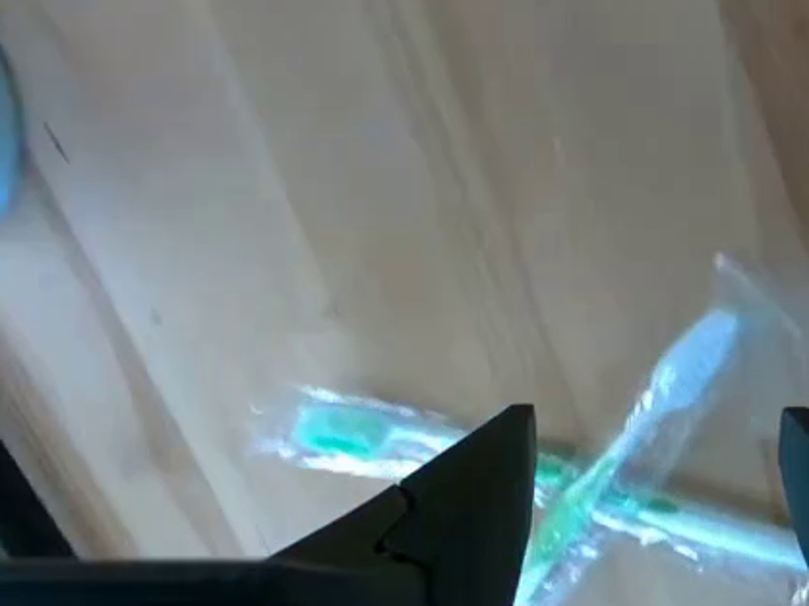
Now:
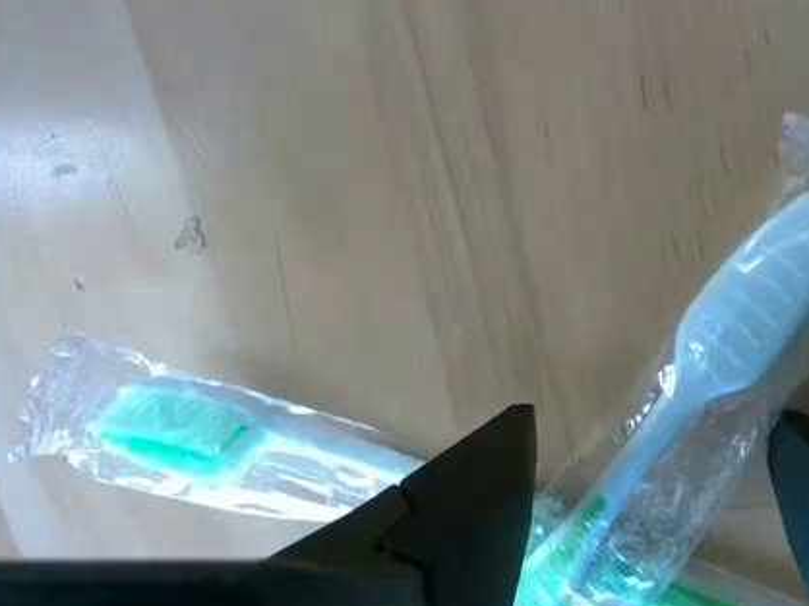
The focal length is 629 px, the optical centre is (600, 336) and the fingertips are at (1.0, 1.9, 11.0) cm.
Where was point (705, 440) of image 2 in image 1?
[668, 428]
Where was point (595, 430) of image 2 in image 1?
[603, 424]
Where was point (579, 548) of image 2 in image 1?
[598, 484]
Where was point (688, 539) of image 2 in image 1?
[661, 475]
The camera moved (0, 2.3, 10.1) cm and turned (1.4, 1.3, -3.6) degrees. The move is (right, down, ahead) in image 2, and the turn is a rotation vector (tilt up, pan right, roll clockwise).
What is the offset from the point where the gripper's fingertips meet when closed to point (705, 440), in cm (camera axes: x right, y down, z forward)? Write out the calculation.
In image 1: (668, 428)
Lens distortion: small
With the camera's turn undone = (668, 428) rotated by (-1.4, -1.3, 3.6) degrees = (647, 447)
Disparity in x = 647 - 705 = -58 px
Pixels from centre = 647 - 600 = 47 px
Depth = (focal length · move right - pixels from centre · move ahead) / disparity = (629 · 0 - 47 · 10.1) / (-58) = (0 - 474.7) / (-58) = -474.7 / (-58) = 8.2 cm
Right of the camera = (x - centre x) · depth / focal length = (705 - 600) · 8.2 / 629 = 1.4 cm
Down from the camera = (y - centre y) · depth / focal length = (440 - 336) · 8.2 / 629 = 1.4 cm
Offset = (right, down, depth) - fingertips = (1.4, 1.4, 8.2) - (1.0, 1.9, 11.0) = (0.4, -0.5, -2.8) cm
Between the fingers? maybe
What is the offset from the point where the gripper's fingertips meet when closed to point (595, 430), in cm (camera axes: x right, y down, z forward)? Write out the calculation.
In image 1: (603, 424)
Lens distortion: too large to triangulate
Depth by eye ≈ 9.0 cm
Right of the camera = (x - centre x) · depth / focal length = (595 - 600) · 9.0 / 629 = -0.1 cm
Down from the camera = (y - centre y) · depth / focal length = (430 - 336) · 9.0 / 629 = 1.3 cm
Offset = (right, down, depth) - fingertips = (-0.1, 1.3, 9.0) - (1.0, 1.9, 11.0) = (-1.1, -0.6, -2.0) cm
Between the fingers? maybe
